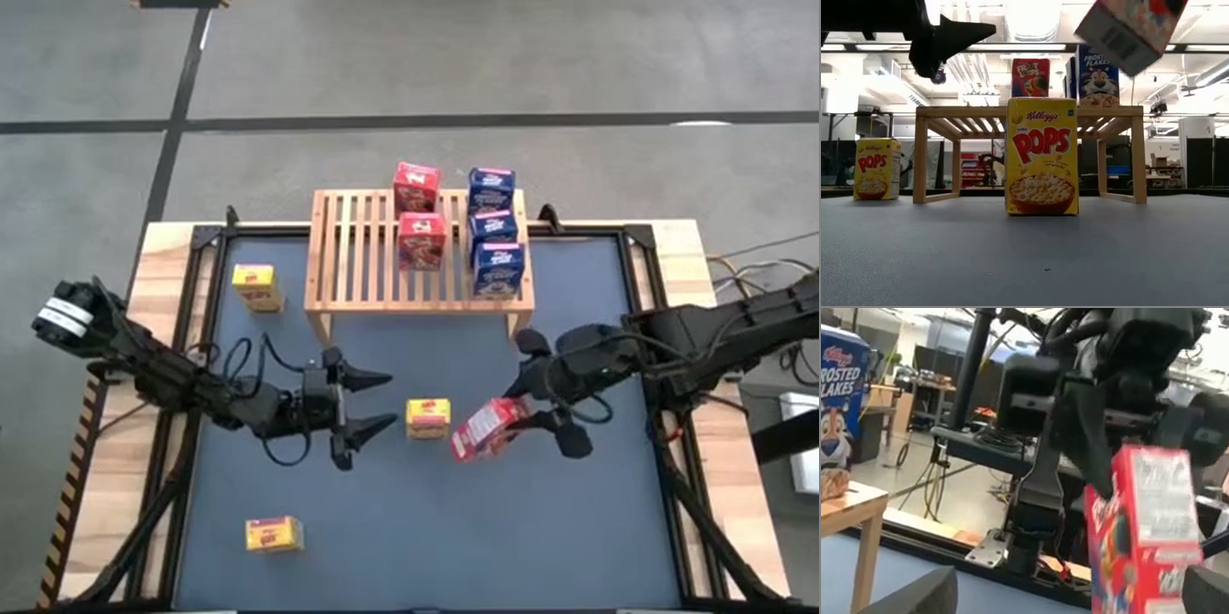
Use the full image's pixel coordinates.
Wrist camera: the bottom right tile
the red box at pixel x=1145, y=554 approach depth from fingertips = 9.3 centimetres
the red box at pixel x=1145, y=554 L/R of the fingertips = right
